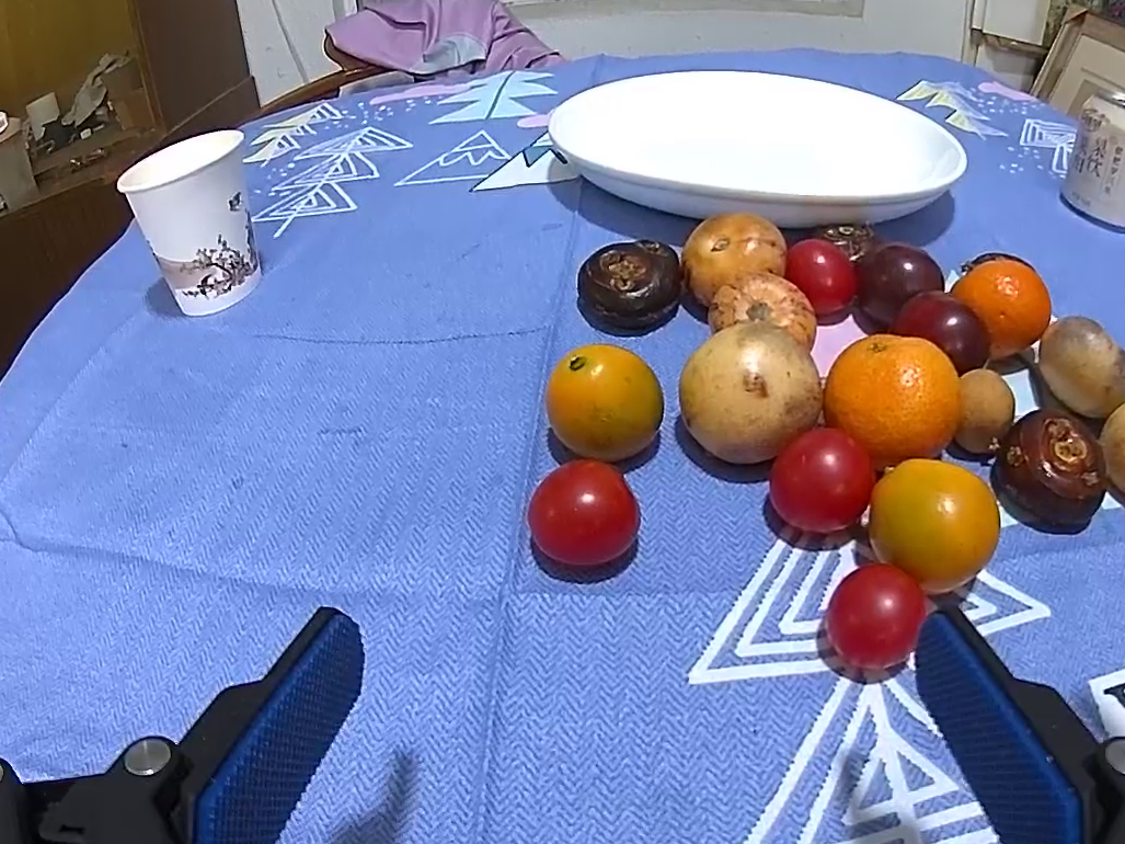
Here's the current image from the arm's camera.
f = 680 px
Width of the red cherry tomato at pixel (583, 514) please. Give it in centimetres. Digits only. 3.0
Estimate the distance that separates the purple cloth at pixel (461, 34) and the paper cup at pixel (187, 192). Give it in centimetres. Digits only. 93.1
